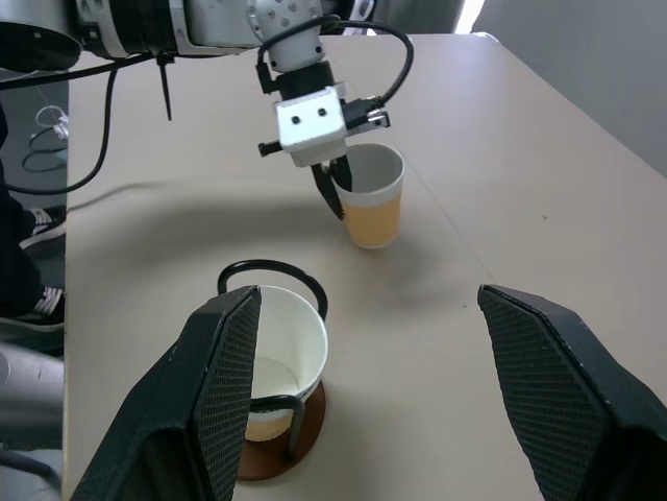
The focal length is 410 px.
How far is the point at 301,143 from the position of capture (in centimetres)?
28.5

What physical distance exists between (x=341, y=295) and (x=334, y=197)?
0.09 metres

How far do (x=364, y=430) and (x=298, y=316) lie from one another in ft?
0.39

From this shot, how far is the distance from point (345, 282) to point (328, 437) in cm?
14.6

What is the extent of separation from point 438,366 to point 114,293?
29.1 centimetres

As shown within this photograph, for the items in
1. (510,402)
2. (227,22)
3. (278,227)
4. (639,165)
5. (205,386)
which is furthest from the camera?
(639,165)

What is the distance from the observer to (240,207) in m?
0.44

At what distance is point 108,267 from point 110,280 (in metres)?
0.01

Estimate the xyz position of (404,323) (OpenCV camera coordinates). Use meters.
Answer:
(0.071, 0.067, 0.381)

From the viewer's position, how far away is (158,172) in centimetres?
46.2

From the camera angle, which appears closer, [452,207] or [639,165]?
[452,207]

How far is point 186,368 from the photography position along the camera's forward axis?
2.62 inches

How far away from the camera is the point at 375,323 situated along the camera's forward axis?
0.38m

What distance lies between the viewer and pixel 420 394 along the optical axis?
0.34m

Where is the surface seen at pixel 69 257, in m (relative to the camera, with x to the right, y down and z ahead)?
(-0.239, 0.006, 0.376)

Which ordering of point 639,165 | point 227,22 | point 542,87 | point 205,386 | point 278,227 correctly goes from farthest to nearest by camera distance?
point 542,87 → point 639,165 → point 278,227 → point 227,22 → point 205,386

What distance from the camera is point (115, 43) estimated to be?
0.30 meters

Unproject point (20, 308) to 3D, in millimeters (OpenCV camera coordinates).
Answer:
(-783, 146, 1032)

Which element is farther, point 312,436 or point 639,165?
point 639,165

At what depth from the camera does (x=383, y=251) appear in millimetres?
433

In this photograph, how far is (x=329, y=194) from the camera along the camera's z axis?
390 millimetres

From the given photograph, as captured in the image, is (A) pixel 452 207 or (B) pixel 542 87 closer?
(A) pixel 452 207

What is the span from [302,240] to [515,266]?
0.770 feet
